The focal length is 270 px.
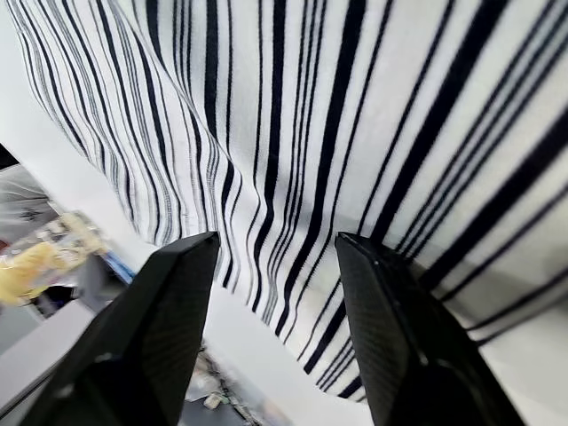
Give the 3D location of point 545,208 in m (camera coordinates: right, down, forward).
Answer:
(0.059, -0.004, 0.060)

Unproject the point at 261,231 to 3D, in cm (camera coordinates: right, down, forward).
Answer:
(-1.3, 0.2, 14.0)

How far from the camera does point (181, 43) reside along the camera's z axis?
0.100m

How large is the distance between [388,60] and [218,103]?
0.067 metres

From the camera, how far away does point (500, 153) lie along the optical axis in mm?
60

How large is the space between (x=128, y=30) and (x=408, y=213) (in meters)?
0.135

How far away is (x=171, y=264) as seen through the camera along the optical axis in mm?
69

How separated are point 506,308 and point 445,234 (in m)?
0.028

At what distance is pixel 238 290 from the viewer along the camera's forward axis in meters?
0.218

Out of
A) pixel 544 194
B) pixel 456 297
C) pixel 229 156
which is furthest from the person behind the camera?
pixel 229 156

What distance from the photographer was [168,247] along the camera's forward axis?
7.8 centimetres

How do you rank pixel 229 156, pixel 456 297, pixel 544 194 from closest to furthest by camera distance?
pixel 544 194
pixel 456 297
pixel 229 156

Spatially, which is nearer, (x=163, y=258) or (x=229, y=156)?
(x=163, y=258)

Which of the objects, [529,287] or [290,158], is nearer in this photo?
[529,287]

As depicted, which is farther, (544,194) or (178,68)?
(178,68)

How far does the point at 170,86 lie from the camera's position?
4.67 inches

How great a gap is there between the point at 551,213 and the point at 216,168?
0.405ft

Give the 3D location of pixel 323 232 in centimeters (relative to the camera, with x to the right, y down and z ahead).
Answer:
(1.6, 0.2, 11.1)

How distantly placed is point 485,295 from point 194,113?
129mm

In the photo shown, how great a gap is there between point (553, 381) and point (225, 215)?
0.492 feet

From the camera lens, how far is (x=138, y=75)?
5.15 inches

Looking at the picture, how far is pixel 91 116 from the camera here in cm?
19.5

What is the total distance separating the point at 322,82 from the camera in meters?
0.076
